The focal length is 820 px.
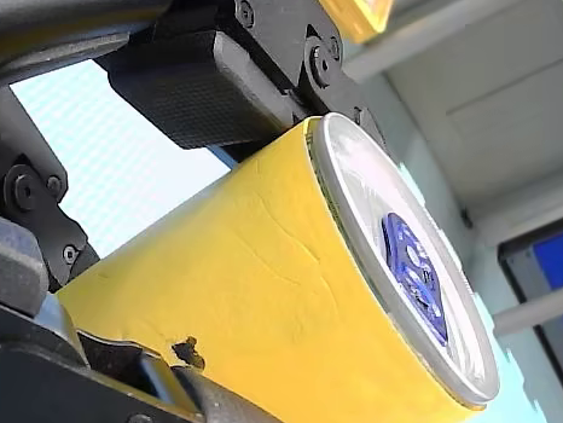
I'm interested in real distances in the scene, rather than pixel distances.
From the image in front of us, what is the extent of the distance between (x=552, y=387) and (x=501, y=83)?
1.171 metres

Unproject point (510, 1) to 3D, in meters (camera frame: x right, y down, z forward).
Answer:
(0.461, -0.430, 1.522)

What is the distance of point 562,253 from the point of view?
8.660ft

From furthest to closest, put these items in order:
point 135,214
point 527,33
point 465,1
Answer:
point 527,33
point 465,1
point 135,214

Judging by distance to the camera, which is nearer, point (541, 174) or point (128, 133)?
point (128, 133)

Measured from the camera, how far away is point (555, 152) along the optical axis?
2.487 meters

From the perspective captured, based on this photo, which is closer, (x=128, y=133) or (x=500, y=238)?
(x=128, y=133)

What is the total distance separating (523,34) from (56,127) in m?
2.275

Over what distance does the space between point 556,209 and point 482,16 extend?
47.43 inches

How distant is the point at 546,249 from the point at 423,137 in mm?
577

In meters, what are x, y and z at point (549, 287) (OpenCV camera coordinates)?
(0.946, 0.251, 2.732)

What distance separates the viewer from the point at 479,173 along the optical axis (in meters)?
2.603

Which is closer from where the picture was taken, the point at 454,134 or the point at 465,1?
the point at 465,1

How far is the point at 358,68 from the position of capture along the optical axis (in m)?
1.703

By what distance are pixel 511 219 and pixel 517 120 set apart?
0.359 metres

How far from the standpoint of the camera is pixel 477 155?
2.574 meters

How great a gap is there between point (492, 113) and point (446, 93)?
6.26 inches

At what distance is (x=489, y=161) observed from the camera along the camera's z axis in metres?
2.572

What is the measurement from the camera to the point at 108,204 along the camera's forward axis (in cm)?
28.0

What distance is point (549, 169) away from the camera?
8.272 feet

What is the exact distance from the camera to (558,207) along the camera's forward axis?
2572 mm

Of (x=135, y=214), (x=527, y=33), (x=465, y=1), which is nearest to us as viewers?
(x=135, y=214)

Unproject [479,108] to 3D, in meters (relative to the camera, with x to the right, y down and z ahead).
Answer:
(0.624, -0.334, 2.494)
